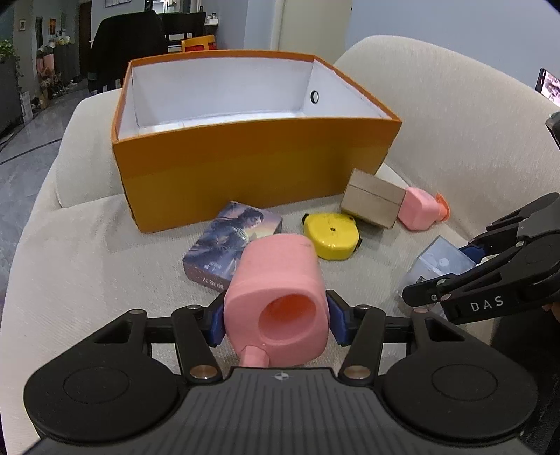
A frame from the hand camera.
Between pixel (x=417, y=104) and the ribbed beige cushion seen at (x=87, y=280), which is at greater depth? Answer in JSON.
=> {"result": "pixel (x=417, y=104)"}
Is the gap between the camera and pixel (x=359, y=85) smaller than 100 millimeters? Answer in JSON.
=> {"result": false}
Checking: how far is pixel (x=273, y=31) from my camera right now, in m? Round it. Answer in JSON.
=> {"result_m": 1.43}
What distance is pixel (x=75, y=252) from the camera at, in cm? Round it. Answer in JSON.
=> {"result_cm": 21}
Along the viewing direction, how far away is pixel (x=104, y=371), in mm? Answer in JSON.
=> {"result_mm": 50}
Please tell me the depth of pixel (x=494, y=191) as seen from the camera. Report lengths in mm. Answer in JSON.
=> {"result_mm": 293}
